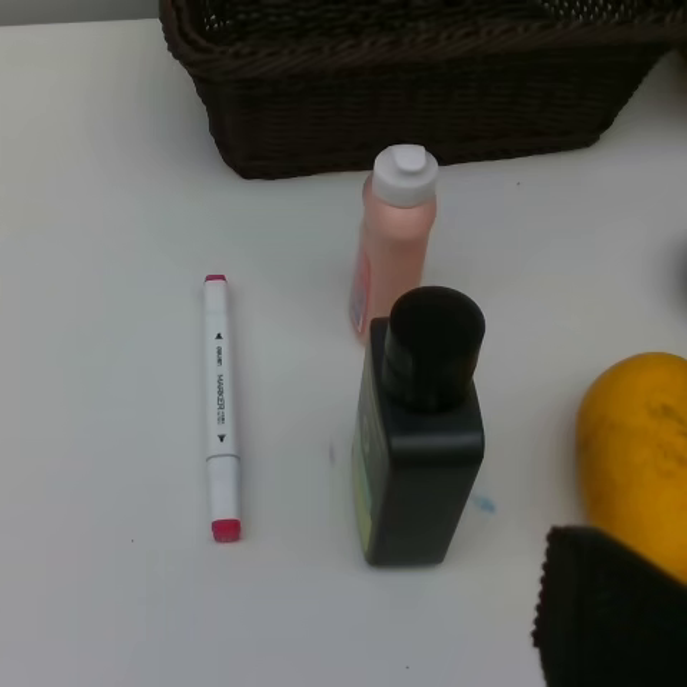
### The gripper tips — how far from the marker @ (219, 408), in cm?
~29.1 centimeters

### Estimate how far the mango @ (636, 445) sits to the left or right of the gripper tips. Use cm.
right 16.0 centimeters

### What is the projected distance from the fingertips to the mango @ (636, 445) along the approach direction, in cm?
~20.8 centimeters

